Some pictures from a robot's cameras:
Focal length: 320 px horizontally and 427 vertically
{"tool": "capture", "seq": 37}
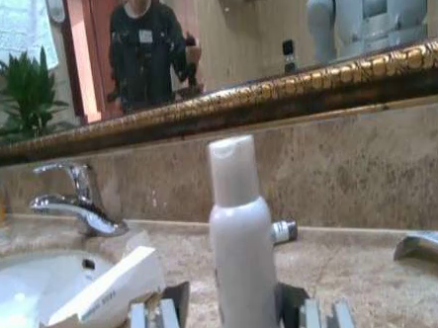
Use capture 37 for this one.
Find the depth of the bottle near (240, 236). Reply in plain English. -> That's 19 cm.
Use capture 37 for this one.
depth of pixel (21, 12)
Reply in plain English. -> Depth: 156 cm.
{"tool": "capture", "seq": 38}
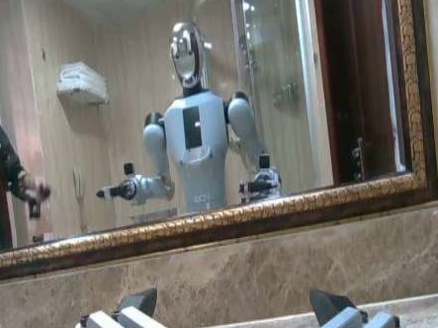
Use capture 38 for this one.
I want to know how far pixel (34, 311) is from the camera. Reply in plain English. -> Its depth is about 69 cm.
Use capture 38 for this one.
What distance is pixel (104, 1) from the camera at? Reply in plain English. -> I'd estimate 300 cm.
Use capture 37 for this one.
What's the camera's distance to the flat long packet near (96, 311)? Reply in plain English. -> 30 cm.
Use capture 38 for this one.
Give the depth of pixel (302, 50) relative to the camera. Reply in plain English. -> That's 223 cm.
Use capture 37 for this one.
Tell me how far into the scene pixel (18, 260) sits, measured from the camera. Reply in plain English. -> Looks like 66 cm.
